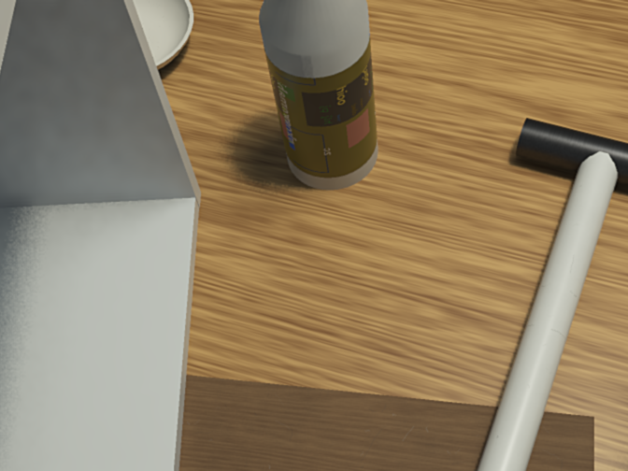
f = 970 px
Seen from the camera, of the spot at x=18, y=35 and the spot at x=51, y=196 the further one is the spot at x=51, y=196.
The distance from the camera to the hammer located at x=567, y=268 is 0.59 m.
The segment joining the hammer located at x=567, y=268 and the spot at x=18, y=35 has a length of 0.35 m.
